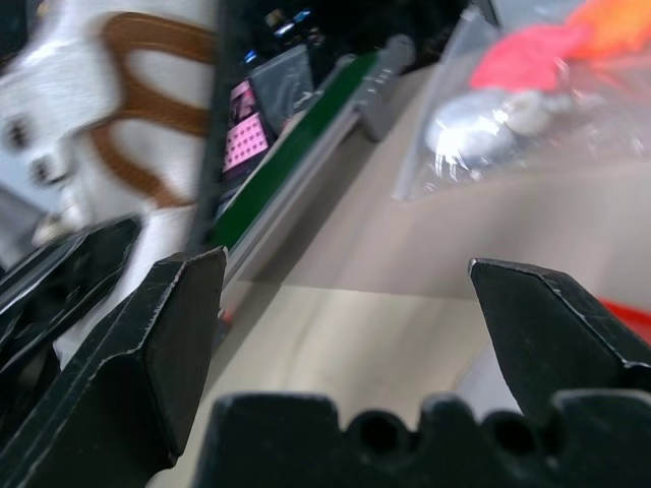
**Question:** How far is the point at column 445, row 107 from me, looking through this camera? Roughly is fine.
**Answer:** 38 cm

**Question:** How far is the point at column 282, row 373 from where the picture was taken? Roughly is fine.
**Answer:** 33 cm

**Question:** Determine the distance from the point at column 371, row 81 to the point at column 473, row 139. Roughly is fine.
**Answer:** 19 cm

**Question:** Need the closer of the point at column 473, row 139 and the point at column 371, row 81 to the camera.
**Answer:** The point at column 473, row 139

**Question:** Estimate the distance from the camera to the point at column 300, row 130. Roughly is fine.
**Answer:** 50 cm

